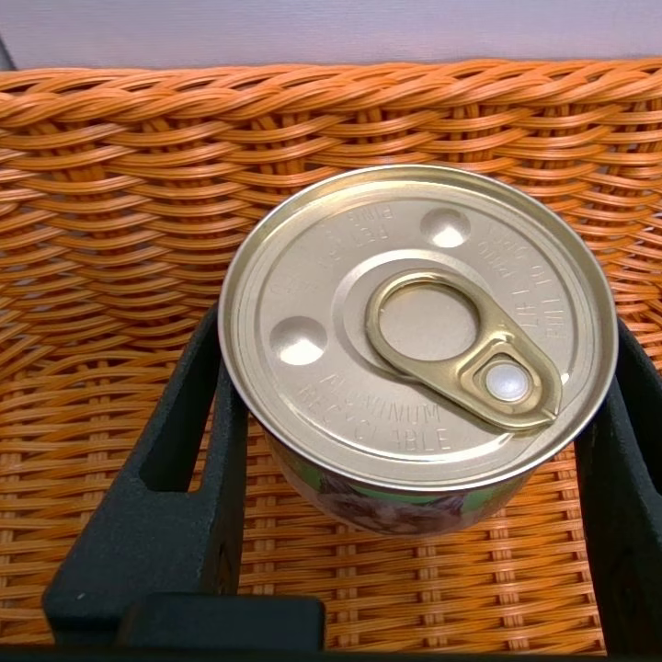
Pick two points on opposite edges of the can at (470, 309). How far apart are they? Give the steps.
Physical size ~ 6.6 cm
Edges: (263, 426), (585, 246)
Size in the image = sqrt((585 - 263)**2 + (426 - 246)**2) = 369 px
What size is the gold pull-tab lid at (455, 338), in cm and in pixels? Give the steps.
Physical size ~ 3.5 cm
Edges: (374, 292), (560, 398)
Size in the image = sqrt((560 - 374)**2 + (398 - 292)**2) = 214 px
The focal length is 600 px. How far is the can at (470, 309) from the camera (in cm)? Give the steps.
Depth = focal length * physical size / size in the image = 600 * 6.6 / 369 = 10.7 cm
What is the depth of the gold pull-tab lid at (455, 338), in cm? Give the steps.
Depth = focal length * physical size / size in the image = 600 * 3.5 / 214 = 9.8 cm
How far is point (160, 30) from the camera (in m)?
0.133
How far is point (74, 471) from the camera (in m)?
0.176
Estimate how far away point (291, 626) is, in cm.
6.2
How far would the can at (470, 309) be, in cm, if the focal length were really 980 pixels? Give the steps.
Depth = focal length * physical size / size in the image = 980 * 6.6 / 369 = 17.5 cm
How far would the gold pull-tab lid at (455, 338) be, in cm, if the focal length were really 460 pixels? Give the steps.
Depth = focal length * physical size / size in the image = 460 * 3.5 / 214 = 7.5 cm
